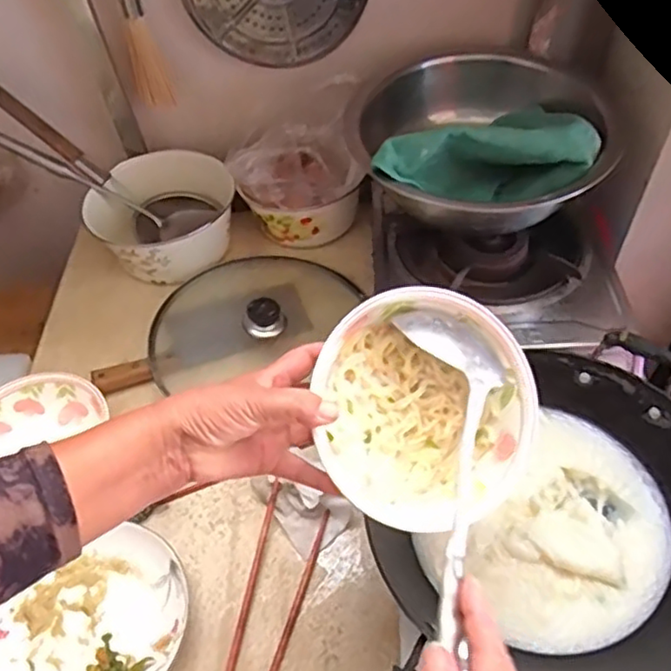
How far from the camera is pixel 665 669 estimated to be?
0.496m

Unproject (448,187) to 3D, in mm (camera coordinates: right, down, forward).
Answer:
(137, -180, 806)

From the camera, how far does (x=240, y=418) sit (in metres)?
0.438

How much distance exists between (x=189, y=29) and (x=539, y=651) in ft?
2.695

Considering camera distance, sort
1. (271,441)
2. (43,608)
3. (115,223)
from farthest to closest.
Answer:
(115,223) → (43,608) → (271,441)

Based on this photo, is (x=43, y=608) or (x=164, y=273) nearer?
(x=43, y=608)

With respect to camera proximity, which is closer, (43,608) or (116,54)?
(43,608)

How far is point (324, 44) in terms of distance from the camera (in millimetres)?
904

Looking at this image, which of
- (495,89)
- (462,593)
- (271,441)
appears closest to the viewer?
(462,593)

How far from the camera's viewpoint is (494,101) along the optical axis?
88.1 cm

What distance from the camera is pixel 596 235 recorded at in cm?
83.9

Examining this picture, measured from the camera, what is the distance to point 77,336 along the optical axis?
921 mm

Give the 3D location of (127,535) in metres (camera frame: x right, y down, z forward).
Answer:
(-0.222, 0.214, 0.706)

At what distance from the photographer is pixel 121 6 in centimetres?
83.8

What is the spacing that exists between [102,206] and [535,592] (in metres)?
0.771

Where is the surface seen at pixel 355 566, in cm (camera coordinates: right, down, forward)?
(2.1, 24.3, 69.6)

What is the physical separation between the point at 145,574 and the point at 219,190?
0.561 m

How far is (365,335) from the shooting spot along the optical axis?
508 mm

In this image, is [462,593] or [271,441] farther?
[271,441]

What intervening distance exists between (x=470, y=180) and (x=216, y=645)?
0.588 m

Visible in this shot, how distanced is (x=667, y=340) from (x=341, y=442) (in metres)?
0.766

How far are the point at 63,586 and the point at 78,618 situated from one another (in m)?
0.038

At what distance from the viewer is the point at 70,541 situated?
410 millimetres
